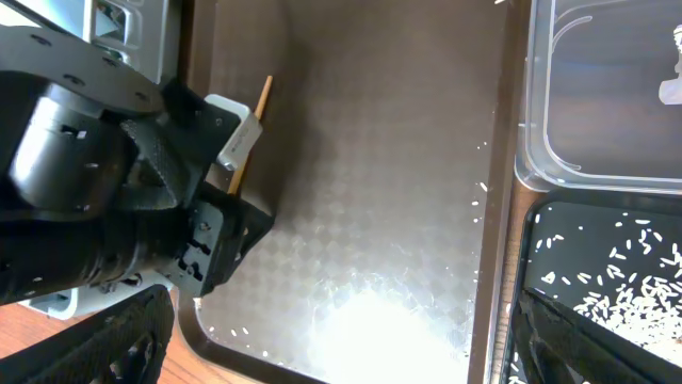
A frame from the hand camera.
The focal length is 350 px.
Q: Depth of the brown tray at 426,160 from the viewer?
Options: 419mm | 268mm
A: 268mm
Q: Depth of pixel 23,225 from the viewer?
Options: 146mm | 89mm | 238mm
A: 146mm
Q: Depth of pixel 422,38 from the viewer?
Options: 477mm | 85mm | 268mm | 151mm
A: 268mm
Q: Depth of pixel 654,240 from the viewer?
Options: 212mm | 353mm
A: 212mm
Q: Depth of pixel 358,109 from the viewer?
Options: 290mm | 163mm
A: 290mm
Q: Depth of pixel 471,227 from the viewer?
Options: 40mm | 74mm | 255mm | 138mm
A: 255mm
